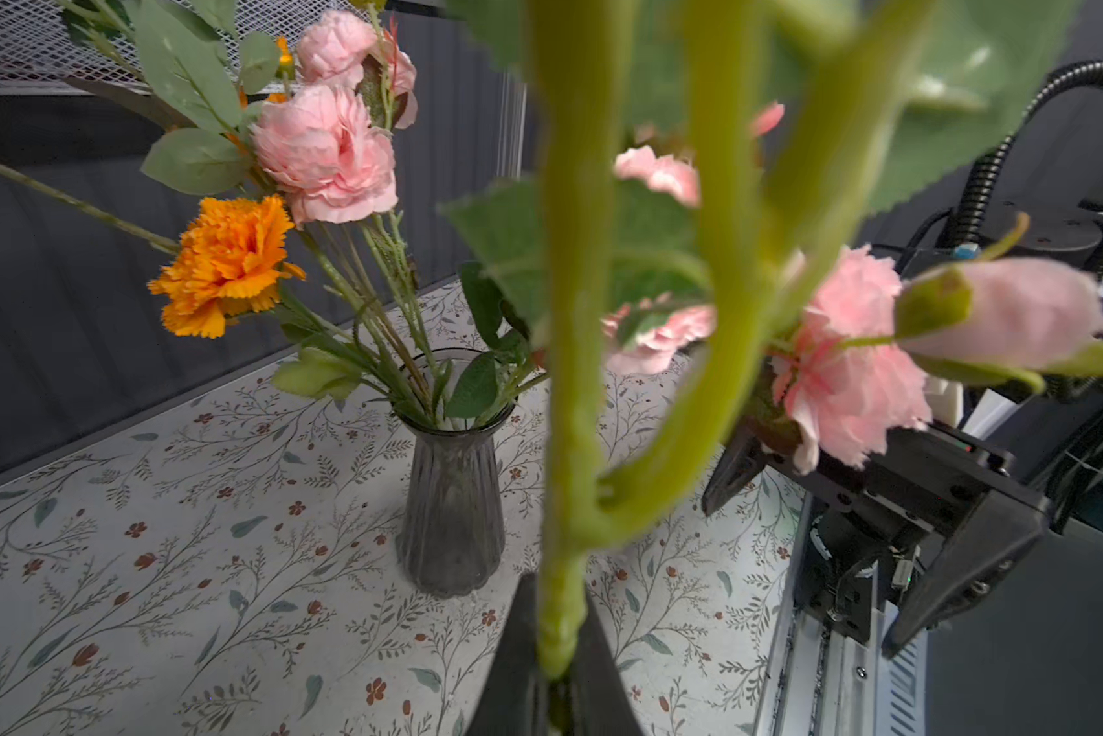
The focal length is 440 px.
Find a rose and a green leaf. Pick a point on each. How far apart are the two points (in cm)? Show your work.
Rose: pixel (323, 151), depth ≈ 21.7 cm
Green leaf: pixel (210, 5), depth ≈ 22.0 cm
Gap in the image plane ≈ 9.2 cm
Depth gap = 22.0 - 21.7 = 0.3 cm
Distance = sqrt(gap in the image plane^2 + depth gap^2) = sqrt(9.2^2 + 0.3^2) = 9.2 cm
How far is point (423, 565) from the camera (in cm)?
39.6
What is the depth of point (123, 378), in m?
0.538
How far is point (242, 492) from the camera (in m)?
0.478
